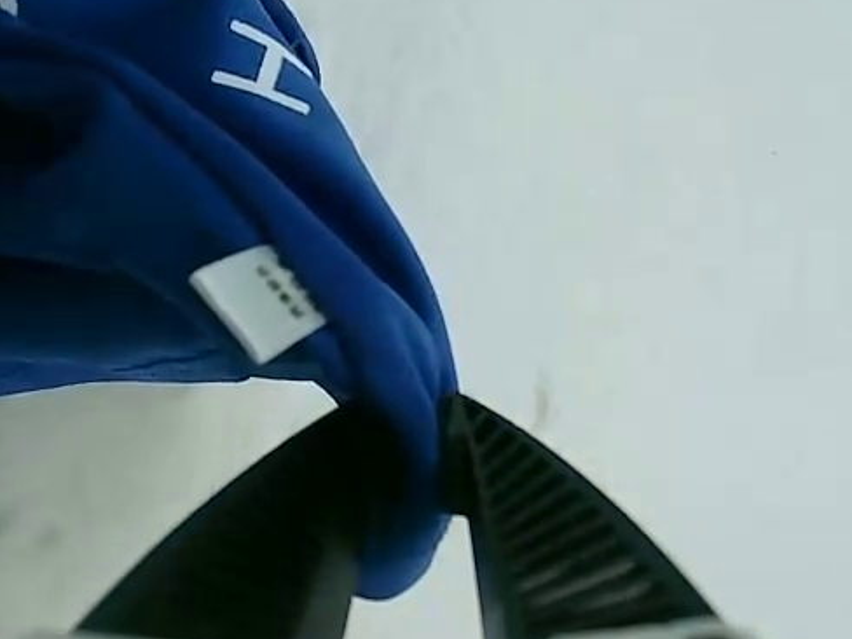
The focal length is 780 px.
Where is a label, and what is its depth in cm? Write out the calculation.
Location: (257, 299)
Endpoints: (225, 258), (294, 344)
Size in the image = sqrt((294 - 225)^2 + (344 - 258)^2) = 110 px
Physical size: about 1.7 cm
Depth = focal length * physical size / size in the image = 780 * 1.7 / 110 = 12.1 cm
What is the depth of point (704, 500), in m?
0.29
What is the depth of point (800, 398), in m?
0.30
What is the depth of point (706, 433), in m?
0.29
